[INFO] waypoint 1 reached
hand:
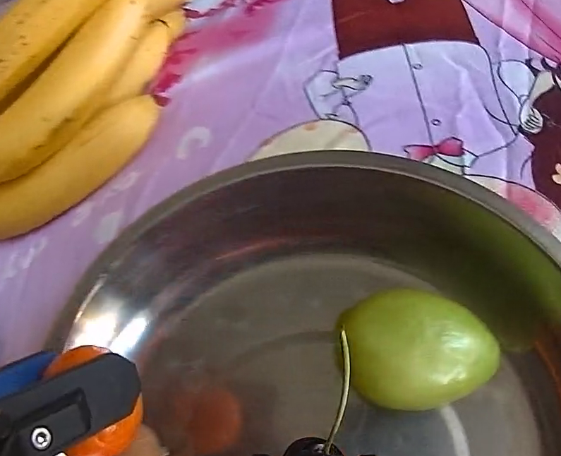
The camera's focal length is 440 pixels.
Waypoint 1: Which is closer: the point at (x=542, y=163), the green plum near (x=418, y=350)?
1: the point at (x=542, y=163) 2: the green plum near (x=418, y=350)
2: the green plum near (x=418, y=350)
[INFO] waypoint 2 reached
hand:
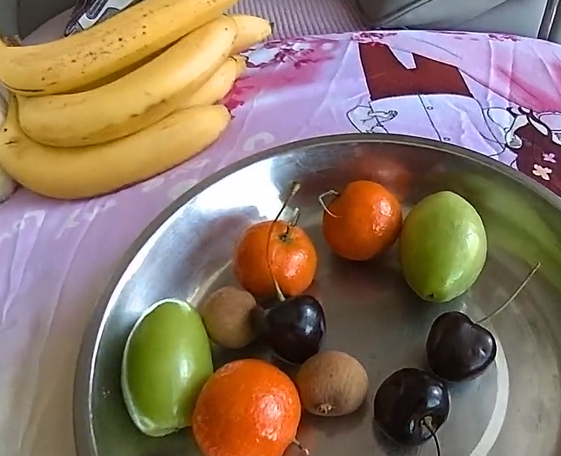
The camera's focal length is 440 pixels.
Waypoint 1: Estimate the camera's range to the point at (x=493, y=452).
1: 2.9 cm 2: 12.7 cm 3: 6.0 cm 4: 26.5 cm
2: 12.7 cm
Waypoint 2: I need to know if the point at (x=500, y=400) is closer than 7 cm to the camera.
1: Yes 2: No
2: No
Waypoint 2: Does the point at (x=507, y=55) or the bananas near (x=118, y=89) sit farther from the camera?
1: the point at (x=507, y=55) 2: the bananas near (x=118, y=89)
1: the point at (x=507, y=55)
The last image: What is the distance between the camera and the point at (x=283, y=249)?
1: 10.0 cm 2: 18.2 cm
2: 18.2 cm
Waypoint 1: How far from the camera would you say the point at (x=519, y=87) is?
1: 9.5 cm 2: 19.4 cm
2: 19.4 cm
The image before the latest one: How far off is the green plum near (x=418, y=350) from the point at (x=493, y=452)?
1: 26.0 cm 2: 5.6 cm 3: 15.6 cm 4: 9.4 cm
2: 5.6 cm
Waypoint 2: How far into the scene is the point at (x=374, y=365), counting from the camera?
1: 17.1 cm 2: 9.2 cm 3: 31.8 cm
1: 17.1 cm
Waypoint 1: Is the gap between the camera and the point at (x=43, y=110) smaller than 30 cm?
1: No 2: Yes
2: Yes
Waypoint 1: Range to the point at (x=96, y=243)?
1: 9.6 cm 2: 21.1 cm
2: 21.1 cm
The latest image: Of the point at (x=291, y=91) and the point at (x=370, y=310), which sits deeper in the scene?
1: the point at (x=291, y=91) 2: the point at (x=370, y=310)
1: the point at (x=291, y=91)
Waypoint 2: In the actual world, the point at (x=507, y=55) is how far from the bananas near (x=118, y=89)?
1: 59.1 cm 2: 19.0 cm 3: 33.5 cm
3: 33.5 cm
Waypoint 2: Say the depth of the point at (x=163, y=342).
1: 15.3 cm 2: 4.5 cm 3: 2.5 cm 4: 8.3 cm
1: 15.3 cm
